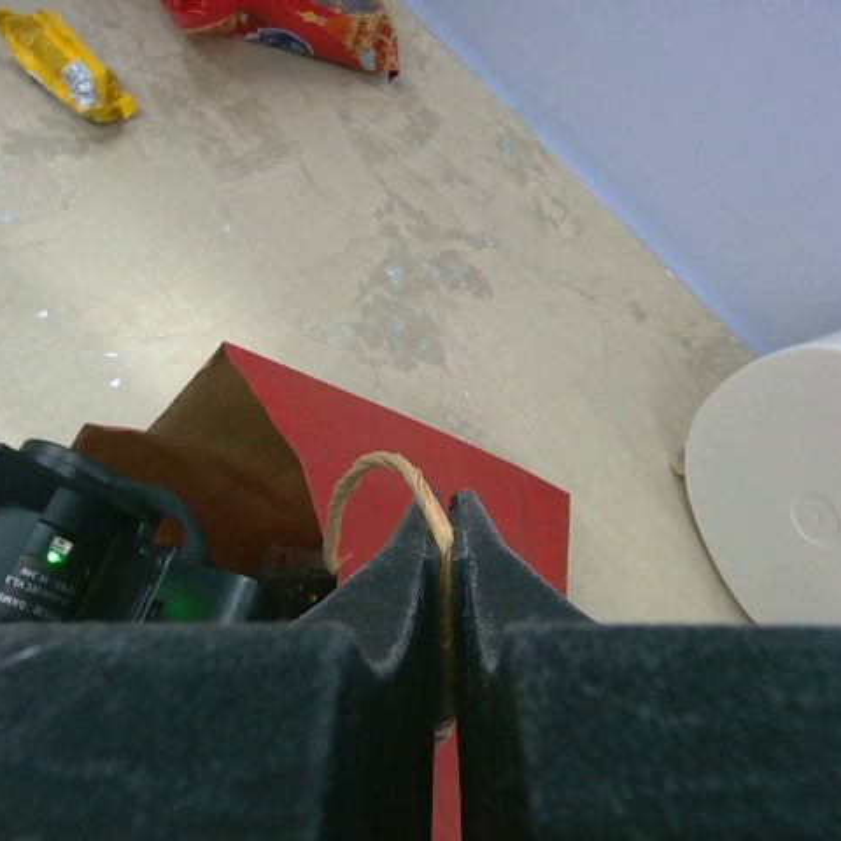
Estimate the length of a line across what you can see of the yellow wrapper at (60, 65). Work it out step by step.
Physical size ≈ 4.3 cm
Edge pixels: (42, 83), (82, 44)
Apparent size = √((82 − 42)² + (83 − 44)²) = 56 px
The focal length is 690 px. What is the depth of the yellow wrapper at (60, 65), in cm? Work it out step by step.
Depth = focal length × physical size / apparent size = 690 × 4.3 / 56 = 53.0 cm
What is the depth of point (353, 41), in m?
0.608
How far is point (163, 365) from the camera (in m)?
0.492
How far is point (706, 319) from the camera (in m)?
0.675
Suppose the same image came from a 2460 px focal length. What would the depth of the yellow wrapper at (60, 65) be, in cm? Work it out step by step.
Depth = focal length × physical size / apparent size = 2460 × 4.3 / 56 = 188.9 cm
